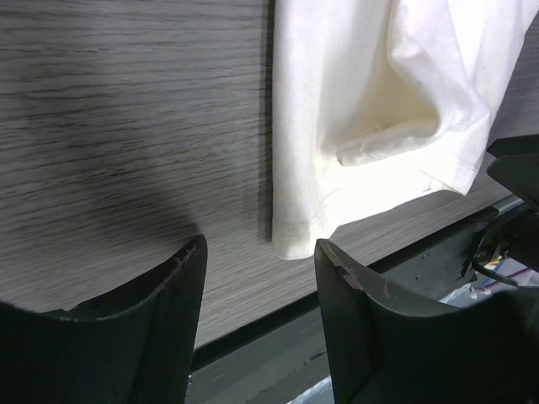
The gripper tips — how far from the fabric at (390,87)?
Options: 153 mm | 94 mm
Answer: 94 mm
